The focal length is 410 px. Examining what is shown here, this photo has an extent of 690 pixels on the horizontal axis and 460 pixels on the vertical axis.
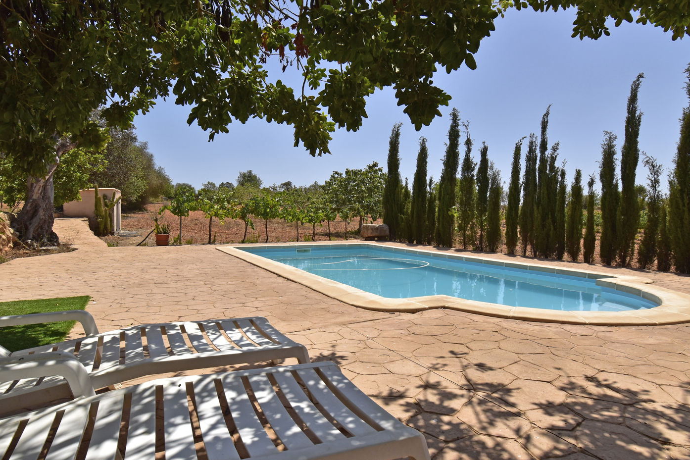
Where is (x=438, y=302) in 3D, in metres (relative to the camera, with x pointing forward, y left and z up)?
(5.12, -1.17, -0.91)

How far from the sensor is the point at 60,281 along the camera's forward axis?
683cm

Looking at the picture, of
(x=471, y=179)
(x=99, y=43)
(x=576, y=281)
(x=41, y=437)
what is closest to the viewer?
(x=41, y=437)

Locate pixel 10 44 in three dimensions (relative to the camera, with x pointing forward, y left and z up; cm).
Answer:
(367, 297, 165)

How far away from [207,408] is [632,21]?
136 inches

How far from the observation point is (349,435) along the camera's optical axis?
4.85 feet

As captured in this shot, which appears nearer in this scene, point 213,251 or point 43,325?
point 43,325

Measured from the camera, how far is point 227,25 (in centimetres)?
368

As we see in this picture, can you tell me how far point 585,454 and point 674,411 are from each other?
3.03ft

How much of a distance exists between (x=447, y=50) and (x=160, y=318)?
3.98m

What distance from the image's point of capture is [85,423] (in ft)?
4.91

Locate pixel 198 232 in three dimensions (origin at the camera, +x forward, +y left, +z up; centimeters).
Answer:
(1730, 618, -13)

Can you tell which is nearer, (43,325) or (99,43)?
(99,43)

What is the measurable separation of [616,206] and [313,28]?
33.8ft

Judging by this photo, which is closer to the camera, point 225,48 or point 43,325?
point 225,48

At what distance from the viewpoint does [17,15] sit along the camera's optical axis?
290cm

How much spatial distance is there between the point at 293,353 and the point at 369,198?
57.0ft

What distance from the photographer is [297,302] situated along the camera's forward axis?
210 inches

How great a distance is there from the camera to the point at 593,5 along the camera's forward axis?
2.59 metres

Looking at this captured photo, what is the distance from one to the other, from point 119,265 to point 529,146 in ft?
36.8

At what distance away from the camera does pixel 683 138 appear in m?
8.66

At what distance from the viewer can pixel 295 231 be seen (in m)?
19.2

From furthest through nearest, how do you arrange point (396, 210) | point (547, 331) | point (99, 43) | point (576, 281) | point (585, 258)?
point (396, 210) > point (585, 258) > point (576, 281) > point (547, 331) > point (99, 43)
